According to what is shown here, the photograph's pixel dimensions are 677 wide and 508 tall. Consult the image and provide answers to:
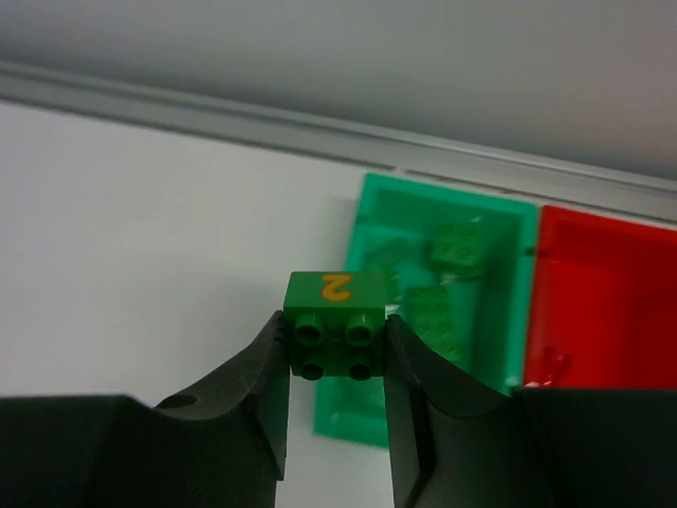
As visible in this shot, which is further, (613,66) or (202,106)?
(202,106)

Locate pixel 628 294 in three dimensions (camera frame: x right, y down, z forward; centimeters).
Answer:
(23.0, 3.1, 33.2)

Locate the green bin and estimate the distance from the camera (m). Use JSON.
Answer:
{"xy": [354, 418], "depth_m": 0.276}

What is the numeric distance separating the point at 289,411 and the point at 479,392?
267mm

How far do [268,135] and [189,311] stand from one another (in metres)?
0.178

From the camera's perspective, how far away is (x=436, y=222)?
0.316 metres

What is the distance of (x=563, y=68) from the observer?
0.306m

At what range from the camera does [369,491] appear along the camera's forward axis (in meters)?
0.302

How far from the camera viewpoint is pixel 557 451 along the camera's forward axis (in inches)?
1.42

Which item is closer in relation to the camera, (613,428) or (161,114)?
(613,428)

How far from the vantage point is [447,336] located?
30.9 centimetres

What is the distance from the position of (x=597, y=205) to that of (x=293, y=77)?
300 millimetres

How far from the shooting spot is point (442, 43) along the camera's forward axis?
30.8 cm

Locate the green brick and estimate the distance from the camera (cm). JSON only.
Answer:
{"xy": [335, 323], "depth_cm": 13.3}

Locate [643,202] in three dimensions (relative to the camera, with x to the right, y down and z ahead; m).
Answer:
(0.275, -0.050, 0.377)

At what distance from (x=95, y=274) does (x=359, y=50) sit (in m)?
0.289

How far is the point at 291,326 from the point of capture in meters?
0.128

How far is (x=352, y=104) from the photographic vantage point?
39.4cm

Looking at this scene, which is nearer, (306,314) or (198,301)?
(306,314)
